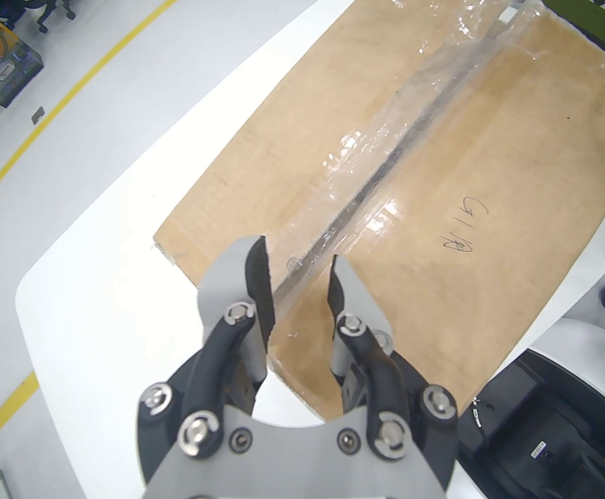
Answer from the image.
(1) Verify: the point at <522, 383> has smaller depth from the camera than the point at <465, 169>.
Solution: no
(2) Between the point at <135, 135> and the point at <239, 390>, how far is it (cm)? Tell me briefly.
Solution: 168.0 centimetres or so.
(3) What depth would a depth sensor at the camera report for the point at <135, 135> (cm)? Tell me briefly.
Solution: 134.2 centimetres, roughly.
(4) camera distance: the point at <144, 181> less than the point at <75, 52>?
Solution: yes
